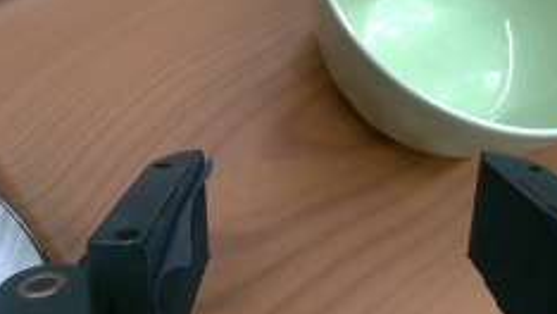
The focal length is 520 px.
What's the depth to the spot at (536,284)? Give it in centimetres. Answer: 8.1 centimetres or so.
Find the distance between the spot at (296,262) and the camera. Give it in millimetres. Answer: Depth: 186 millimetres.
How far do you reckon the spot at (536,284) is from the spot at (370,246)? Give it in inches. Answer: My estimate is 4.4 inches.
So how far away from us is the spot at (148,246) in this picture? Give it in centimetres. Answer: Around 7.2 centimetres.
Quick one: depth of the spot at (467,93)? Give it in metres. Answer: Approximately 0.216 metres.
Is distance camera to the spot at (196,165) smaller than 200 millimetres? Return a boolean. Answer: True
